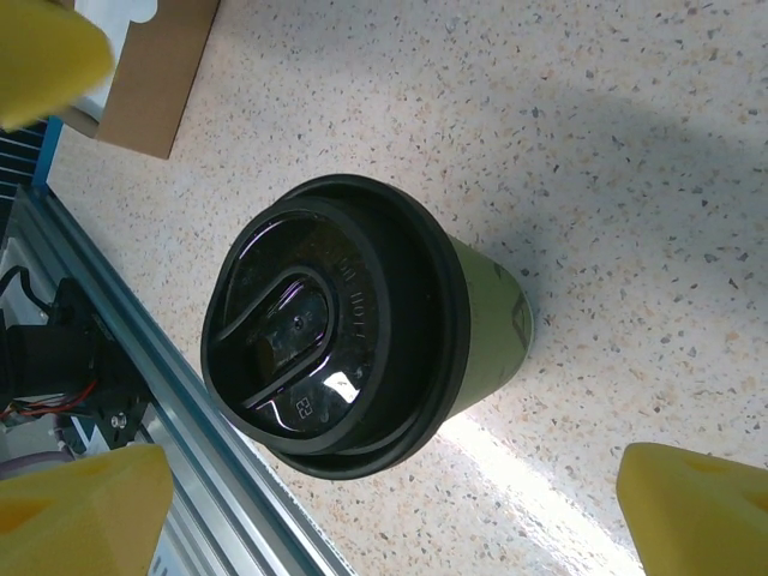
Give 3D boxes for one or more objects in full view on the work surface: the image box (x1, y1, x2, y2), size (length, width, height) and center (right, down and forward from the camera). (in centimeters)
green paper coffee cup: [202, 175, 533, 480], [7.7, 7.6, 12.4], [1.5, 1.3, 17.2] cm

